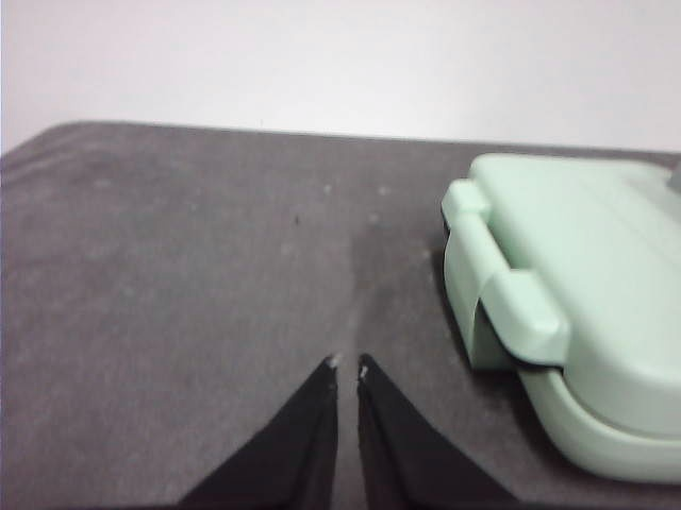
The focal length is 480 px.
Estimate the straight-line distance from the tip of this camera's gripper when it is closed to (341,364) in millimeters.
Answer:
183

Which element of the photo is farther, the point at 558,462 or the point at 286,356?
the point at 286,356

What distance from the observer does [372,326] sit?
335mm

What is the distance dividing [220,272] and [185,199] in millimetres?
145

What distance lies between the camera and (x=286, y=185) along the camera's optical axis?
537mm

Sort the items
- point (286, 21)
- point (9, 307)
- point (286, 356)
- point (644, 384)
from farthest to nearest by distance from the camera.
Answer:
1. point (286, 21)
2. point (9, 307)
3. point (286, 356)
4. point (644, 384)

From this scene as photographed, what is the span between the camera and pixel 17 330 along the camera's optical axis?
1.018ft

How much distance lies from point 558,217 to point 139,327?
0.905ft

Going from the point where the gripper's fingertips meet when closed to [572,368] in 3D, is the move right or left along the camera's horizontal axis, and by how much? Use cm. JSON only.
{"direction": "right", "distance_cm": 9.9}

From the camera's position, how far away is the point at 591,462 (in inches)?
8.74

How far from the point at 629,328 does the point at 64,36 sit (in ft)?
2.35

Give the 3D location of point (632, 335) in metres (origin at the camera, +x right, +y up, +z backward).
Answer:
(0.121, -0.034, -0.206)

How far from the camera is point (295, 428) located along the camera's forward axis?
0.283ft

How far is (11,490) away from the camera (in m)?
0.22

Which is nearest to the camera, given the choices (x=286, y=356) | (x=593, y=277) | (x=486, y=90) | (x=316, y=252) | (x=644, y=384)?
(x=644, y=384)

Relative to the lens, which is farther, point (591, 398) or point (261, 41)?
point (261, 41)

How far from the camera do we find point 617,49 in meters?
0.65

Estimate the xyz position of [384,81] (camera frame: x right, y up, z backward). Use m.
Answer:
(0.050, 0.241, -0.669)

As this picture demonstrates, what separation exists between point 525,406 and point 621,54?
22.93 inches

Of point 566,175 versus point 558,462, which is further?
point 566,175

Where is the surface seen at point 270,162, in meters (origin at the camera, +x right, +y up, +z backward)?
(-0.096, 0.116, -0.597)

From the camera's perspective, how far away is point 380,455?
89 millimetres

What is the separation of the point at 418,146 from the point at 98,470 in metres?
0.57

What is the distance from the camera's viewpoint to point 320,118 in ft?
2.28

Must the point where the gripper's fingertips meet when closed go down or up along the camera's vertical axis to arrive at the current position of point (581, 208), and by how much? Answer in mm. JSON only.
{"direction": "up", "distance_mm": 60}

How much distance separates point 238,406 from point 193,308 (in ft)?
0.32

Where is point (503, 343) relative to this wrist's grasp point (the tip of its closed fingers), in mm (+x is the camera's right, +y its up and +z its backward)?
(75, -14, -115)
